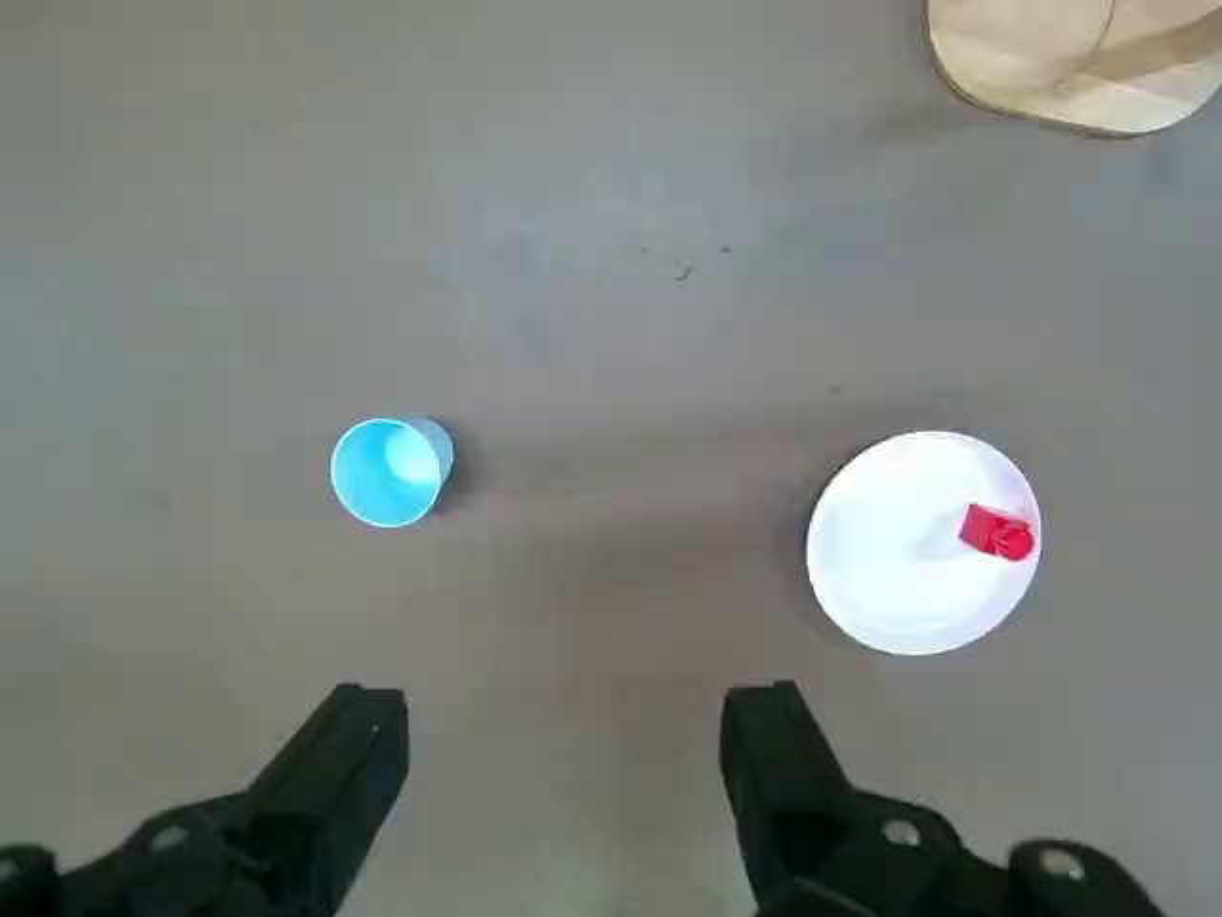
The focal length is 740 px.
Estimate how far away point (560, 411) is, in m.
0.58
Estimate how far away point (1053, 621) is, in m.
0.61
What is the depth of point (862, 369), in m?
0.57
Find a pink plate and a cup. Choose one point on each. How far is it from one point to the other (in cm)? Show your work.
Pink plate: at (900, 553), depth ≈ 58.4 cm
Cup: at (392, 470), depth ≈ 56.5 cm
Offset in the image plane ≈ 40.2 cm
Depth offset = 58.4 - 56.5 = 1.9 cm
Total distance = √(offset in the image plane² + depth offset²) = √(40.2² + 1.9²) = 40.2 cm
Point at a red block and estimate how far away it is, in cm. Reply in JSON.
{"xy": [995, 535], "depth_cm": 56.9}
